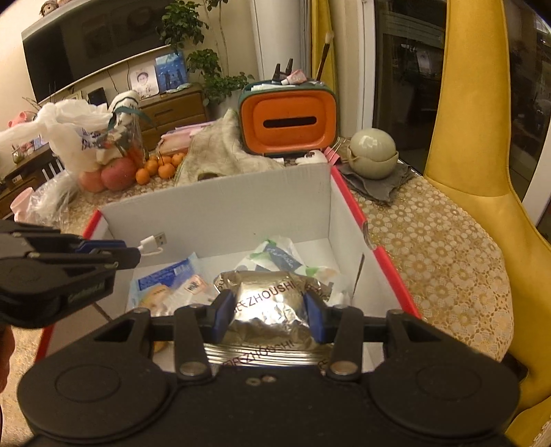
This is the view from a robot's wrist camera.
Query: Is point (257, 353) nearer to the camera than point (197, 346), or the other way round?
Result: Point (197, 346) is closest.
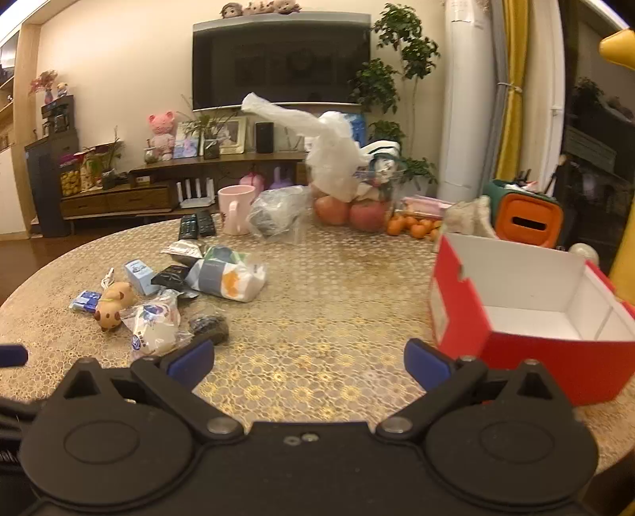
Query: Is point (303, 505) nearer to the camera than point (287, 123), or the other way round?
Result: Point (303, 505) is closest.
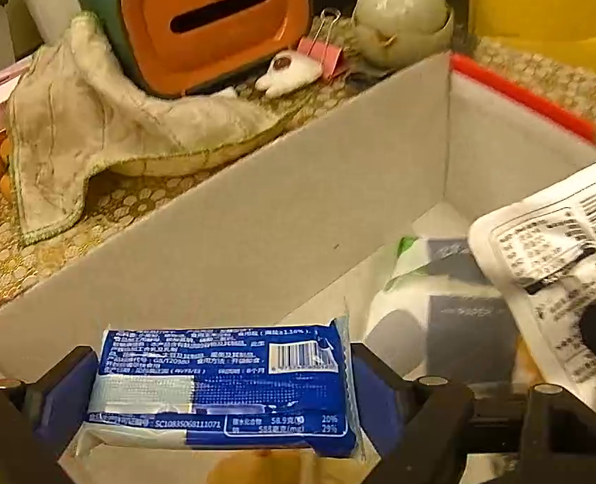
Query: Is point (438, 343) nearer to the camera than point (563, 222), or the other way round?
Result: Point (563, 222) is closest.
